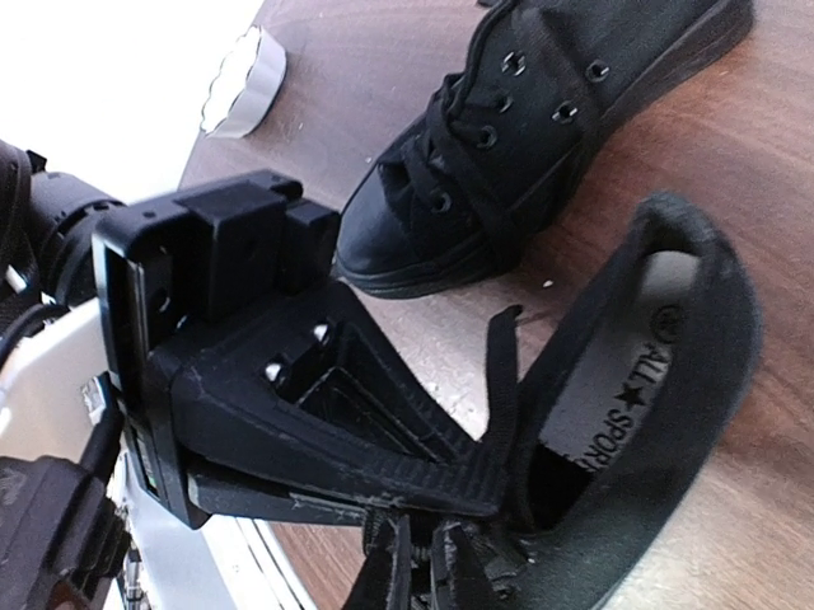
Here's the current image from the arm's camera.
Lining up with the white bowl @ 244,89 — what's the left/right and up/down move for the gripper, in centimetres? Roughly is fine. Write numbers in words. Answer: Left: seventeen centimetres, up: thirteen centimetres.
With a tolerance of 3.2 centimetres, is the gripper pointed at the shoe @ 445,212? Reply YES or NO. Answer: NO.
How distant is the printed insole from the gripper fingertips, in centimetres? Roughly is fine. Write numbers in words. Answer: Eight centimetres.
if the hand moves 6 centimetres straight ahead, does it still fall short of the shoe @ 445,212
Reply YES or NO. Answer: YES.
